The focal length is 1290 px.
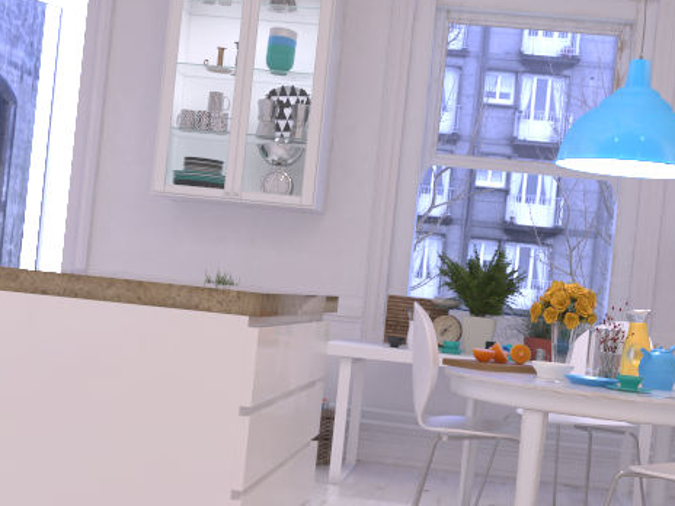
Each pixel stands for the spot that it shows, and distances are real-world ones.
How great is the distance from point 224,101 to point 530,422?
295cm

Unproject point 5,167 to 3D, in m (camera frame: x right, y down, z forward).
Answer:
(-1.96, -0.50, 7.65)

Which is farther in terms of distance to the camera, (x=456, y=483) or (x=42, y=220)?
(x=42, y=220)

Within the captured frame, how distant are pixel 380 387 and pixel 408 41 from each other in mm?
1787

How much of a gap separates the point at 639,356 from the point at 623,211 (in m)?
2.07

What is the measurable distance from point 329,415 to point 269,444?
364cm

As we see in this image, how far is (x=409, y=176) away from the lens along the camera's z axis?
6.67 m

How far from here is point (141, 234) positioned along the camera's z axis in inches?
267

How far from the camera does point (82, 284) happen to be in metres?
2.42

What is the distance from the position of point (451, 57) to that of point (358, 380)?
5.86 feet

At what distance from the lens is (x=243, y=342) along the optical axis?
7.80ft

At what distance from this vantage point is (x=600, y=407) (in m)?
3.86

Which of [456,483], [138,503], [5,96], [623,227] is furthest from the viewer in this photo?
[5,96]

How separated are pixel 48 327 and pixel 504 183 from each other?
7.72 metres

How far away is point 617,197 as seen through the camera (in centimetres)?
659

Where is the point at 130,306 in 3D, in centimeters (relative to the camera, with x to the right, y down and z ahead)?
(-39, 10, 241)

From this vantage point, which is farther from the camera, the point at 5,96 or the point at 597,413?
the point at 5,96

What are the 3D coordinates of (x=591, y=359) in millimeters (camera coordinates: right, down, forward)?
(907, 382, 4587)

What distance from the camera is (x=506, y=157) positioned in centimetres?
673

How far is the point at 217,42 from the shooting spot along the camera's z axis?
6.38 meters

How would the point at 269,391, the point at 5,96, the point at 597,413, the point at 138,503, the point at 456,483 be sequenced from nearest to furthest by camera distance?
the point at 138,503
the point at 269,391
the point at 597,413
the point at 456,483
the point at 5,96

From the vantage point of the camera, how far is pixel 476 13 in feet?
22.2

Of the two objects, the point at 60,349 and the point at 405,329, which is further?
the point at 405,329
